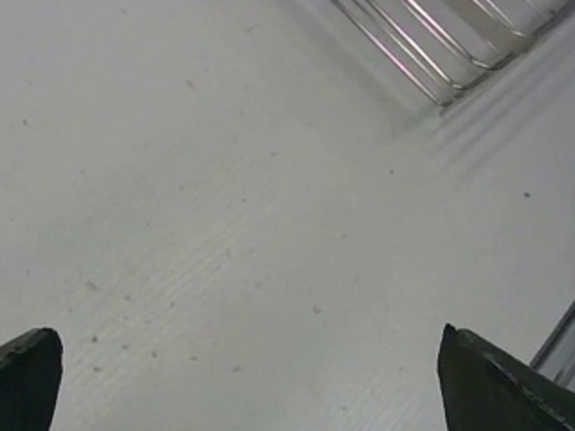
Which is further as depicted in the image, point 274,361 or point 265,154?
point 265,154

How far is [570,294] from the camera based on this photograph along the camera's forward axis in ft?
1.48

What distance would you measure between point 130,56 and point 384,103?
167mm

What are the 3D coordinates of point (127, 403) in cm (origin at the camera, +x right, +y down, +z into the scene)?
(-8.2, 9.6, 35.3)

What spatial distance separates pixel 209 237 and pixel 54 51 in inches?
5.86

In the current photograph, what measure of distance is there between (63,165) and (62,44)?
83mm

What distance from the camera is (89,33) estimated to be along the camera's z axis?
0.44 meters

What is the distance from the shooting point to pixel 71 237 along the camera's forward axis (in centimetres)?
38.2

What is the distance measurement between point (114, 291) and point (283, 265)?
9.7 centimetres

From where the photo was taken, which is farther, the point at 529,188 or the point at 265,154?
the point at 529,188

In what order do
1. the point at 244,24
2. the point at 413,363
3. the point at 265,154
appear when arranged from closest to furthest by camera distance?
the point at 413,363 → the point at 265,154 → the point at 244,24

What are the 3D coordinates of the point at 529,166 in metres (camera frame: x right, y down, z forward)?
(0.166, -0.033, 0.485)

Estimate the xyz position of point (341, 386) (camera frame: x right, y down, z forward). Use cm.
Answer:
(3.0, 9.5, 38.5)

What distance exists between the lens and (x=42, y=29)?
432 mm

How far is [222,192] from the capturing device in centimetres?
41.7

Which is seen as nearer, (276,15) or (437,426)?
(437,426)

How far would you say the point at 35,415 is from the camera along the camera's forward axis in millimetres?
135

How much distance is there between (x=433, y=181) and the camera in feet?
1.51

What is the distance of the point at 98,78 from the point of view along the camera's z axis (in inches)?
16.81

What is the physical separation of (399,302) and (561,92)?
222 millimetres

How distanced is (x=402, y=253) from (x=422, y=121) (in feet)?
0.33

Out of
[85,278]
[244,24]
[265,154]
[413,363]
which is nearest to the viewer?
[85,278]

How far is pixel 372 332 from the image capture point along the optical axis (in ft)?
1.32
